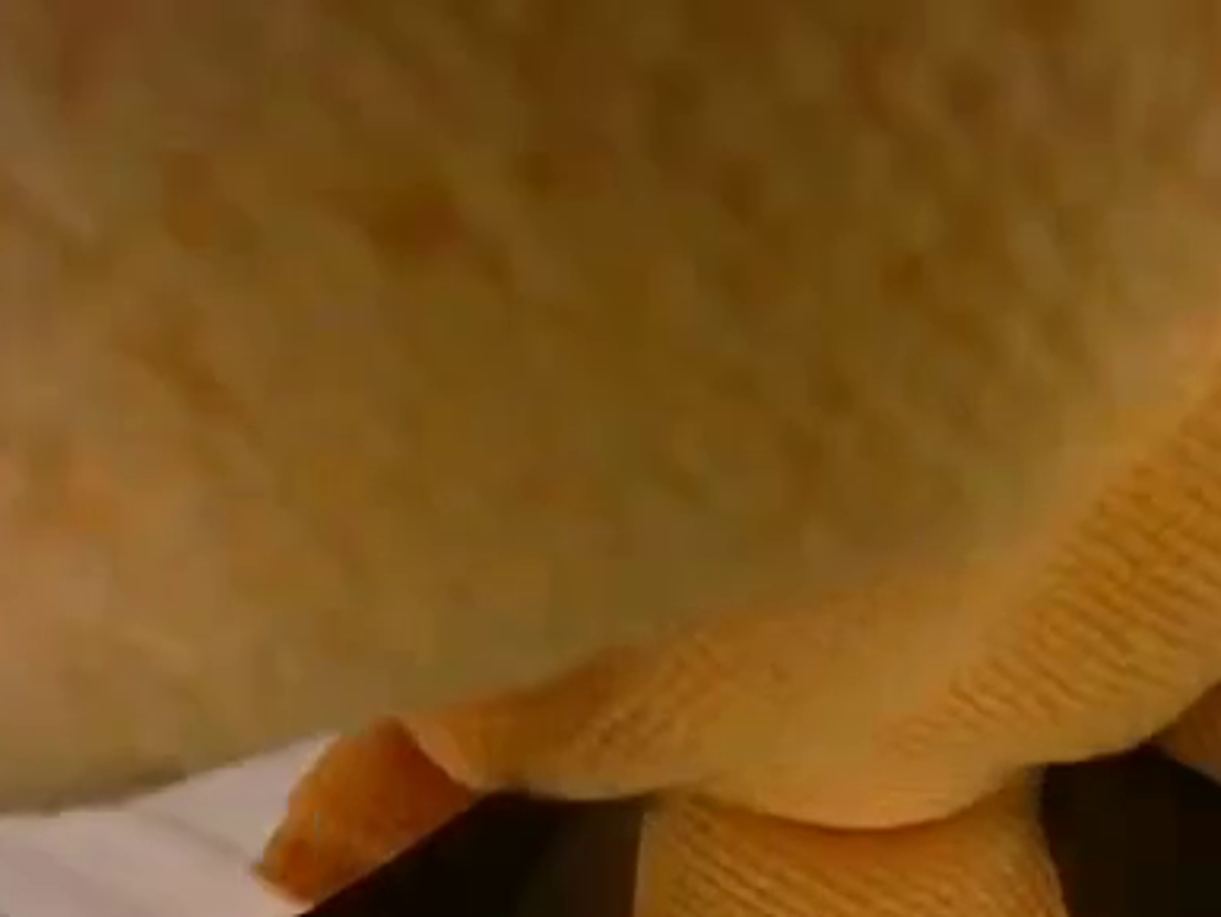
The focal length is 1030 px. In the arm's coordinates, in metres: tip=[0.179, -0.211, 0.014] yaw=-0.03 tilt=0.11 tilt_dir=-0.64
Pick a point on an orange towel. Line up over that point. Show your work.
Orange towel: pixel (807, 636)
Spot straight below the gripper: (861, 752)
Error right in the picture ≈ -0.010 m
Error up in the picture ≈ 0.024 m
Picture right, in the arm's axes = (cos(yaw), sin(yaw)) = (cos(-0.03), sin(-0.03)) = (1.000, -0.030)
Picture up, in the arm's axes = (-sin(yaw), cos(yaw)) = (0.030, 1.000)
Move = error right × picture right + error up × picture up = -0.010 × (1.000, -0.030) + 0.024 × (0.030, 1.000) = (-0.009, 0.024) m
Target = tip + move = (0.179, -0.211) + (-0.009, 0.024) = (0.170, -0.187) m
Distance to move = √((-0.009)² + 0.024²) = 0.026 m
Lined up before moving (within 0.02 m)? 0.026 ≥ 0.02, so no
